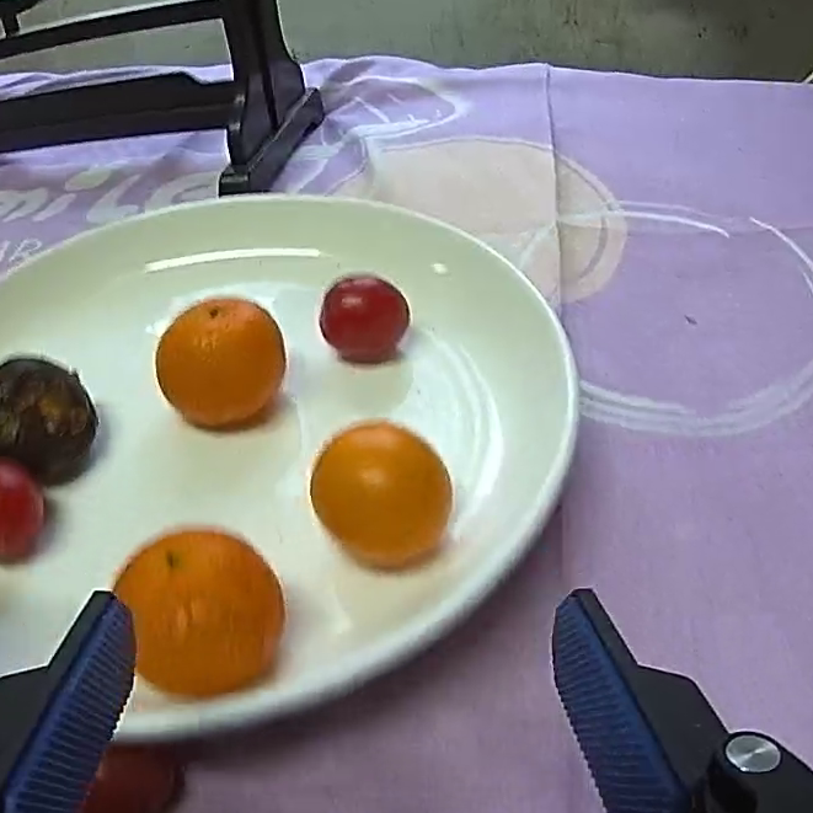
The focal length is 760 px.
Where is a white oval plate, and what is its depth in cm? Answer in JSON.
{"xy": [481, 378], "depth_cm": 26.0}
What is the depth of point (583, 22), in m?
0.90
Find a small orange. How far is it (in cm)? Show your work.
Position in the image: (379, 490)
Edges: (330, 440), (436, 545)
Size in pixels = √((436 − 330)² + (545 − 440)²) = 149 px
Actual size ≈ 4.0 cm
Distance from the camera = focal length × actual size / size in pixels = 760 × 4.0 / 149 = 20.4 cm
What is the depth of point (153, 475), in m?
0.25
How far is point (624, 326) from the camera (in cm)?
27.9
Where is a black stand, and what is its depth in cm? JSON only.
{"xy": [263, 112], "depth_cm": 41.1}
